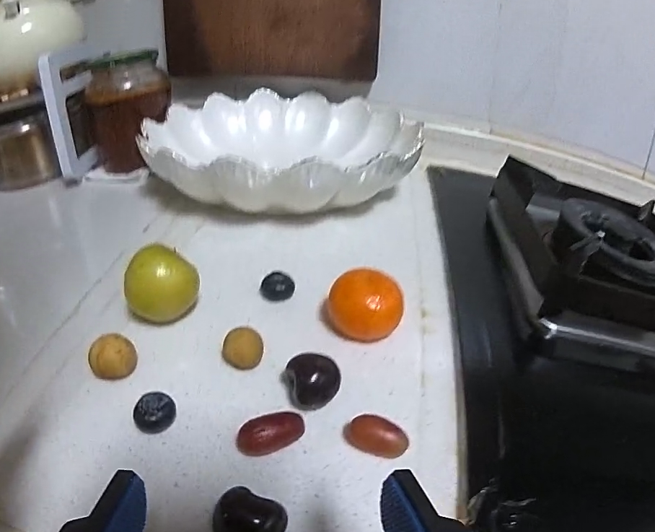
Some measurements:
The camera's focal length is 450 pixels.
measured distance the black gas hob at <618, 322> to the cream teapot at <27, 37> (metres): 0.64
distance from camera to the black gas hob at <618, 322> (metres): 0.26
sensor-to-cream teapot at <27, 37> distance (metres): 0.39
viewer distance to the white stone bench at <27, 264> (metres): 0.32
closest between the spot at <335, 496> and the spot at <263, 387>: spot at <335, 496>
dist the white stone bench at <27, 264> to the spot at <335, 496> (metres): 0.32
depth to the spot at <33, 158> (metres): 0.46
